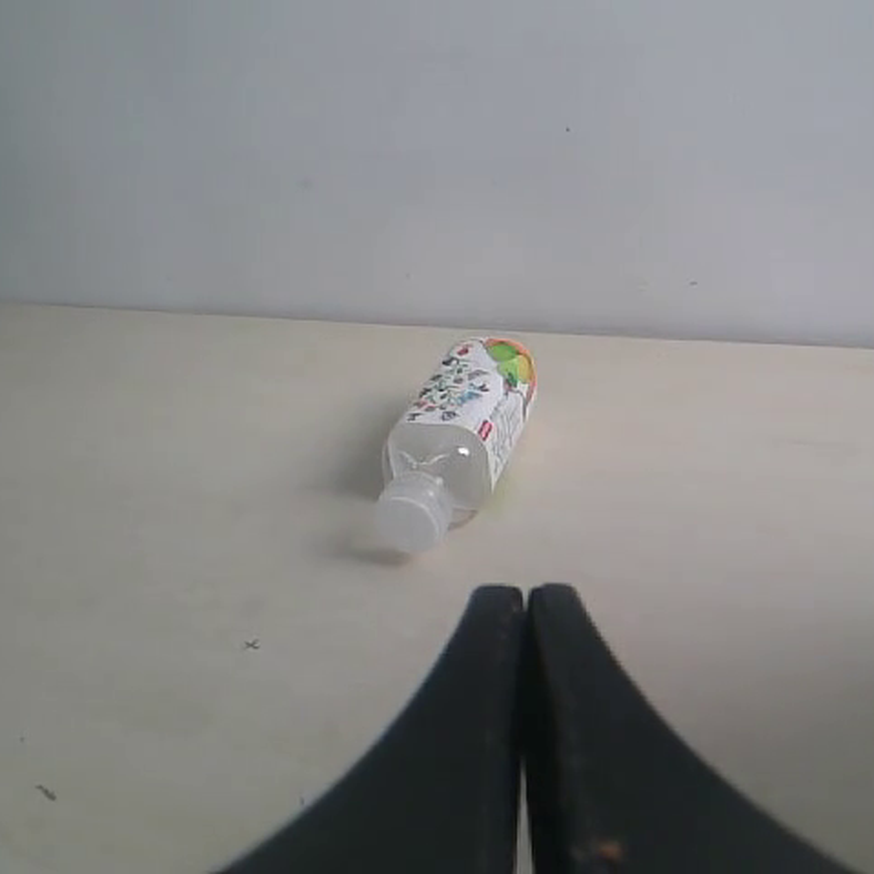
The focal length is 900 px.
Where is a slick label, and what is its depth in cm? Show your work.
Pixel: (472, 394)
Edges: (439, 365), (523, 427)
Apparent size = sqrt((523 - 439)^2 + (427 - 365)^2) = 104 px
True size ≈ 6.6 cm
Depth = focal length * true size / apparent size = 900 * 6.6 / 104 = 57.1 cm
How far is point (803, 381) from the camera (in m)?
0.636
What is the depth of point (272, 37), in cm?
70.0
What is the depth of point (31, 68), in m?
0.783
